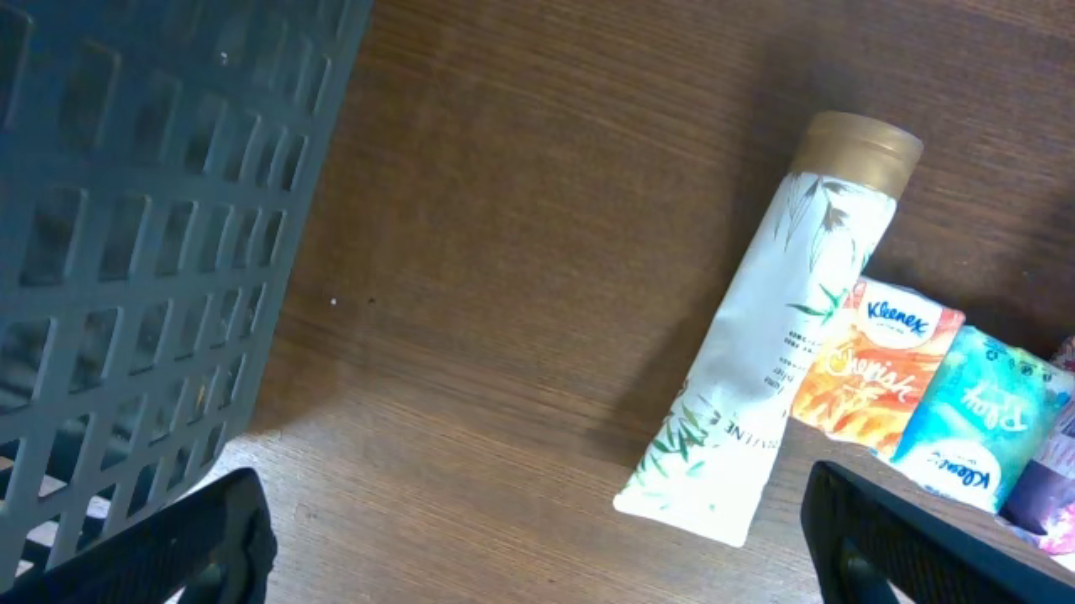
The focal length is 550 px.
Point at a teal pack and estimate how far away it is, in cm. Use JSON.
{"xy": [998, 393], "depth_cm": 24.4}
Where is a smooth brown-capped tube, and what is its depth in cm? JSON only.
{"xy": [857, 150], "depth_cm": 23.0}
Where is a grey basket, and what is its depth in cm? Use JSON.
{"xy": [173, 98], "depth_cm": 16.4}
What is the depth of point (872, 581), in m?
0.080
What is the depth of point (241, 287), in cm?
24.6
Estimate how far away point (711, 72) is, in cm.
27.7
